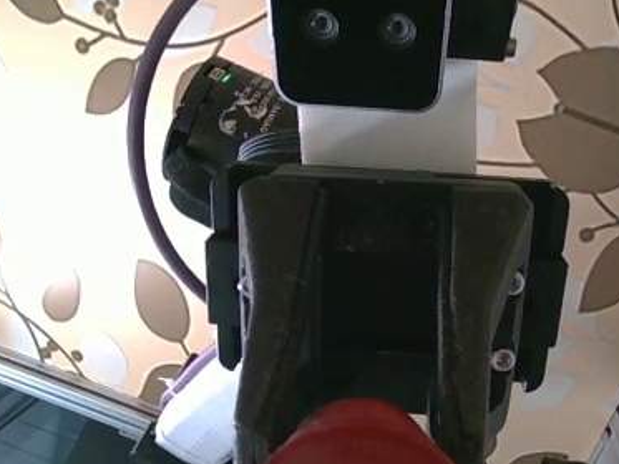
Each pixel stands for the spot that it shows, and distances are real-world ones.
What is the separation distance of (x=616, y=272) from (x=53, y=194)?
26.71 inches

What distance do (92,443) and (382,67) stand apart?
0.92 meters

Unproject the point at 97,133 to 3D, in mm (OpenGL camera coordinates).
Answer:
(-249, 115, -796)

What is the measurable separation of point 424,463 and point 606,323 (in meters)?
0.71

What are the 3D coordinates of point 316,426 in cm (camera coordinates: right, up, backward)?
(0.1, -2.6, -8.4)

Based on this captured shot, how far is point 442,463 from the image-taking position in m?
0.08

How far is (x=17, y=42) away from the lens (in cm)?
78.7

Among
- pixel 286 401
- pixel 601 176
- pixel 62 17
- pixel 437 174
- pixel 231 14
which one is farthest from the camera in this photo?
pixel 62 17

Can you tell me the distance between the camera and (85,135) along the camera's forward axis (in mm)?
800

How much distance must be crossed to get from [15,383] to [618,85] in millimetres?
852

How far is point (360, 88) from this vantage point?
0.545 feet

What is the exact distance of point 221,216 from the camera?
182 mm

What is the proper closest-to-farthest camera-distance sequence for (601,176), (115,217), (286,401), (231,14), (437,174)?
(286,401) → (437,174) → (601,176) → (231,14) → (115,217)

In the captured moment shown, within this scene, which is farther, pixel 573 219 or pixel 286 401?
pixel 573 219

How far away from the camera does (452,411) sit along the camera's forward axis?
11.5cm

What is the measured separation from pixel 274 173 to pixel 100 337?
76.8 centimetres

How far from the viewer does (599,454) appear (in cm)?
72.4

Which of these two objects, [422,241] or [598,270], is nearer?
[422,241]

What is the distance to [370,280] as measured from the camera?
0.570 feet

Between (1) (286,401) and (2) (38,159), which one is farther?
(2) (38,159)

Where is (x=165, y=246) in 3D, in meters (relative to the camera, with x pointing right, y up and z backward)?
(-0.060, -0.006, -0.279)

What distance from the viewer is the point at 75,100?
0.79 metres

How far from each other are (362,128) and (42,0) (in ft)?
2.30
